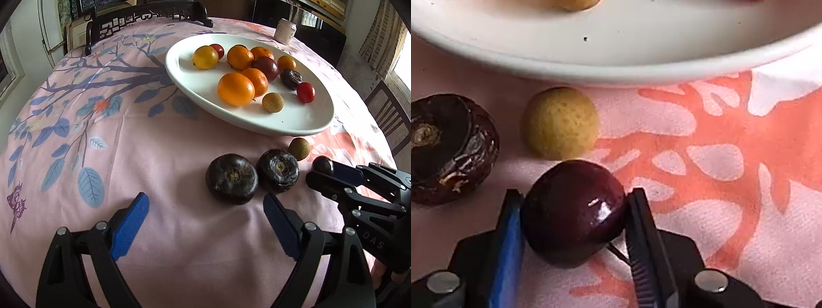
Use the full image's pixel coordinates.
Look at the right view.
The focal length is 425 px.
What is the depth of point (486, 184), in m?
0.14
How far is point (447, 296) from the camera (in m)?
0.07
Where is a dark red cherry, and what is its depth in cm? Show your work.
Pixel: (574, 212)
Endpoints: (529, 243), (615, 177)
Apparent size = sqrt((615 - 529)^2 + (243 - 177)^2) = 108 px
Real size ≈ 3.0 cm
Distance = focal length * real size / apparent size = 425 * 3.0 / 108 = 11.8 cm
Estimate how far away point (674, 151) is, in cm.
14.3
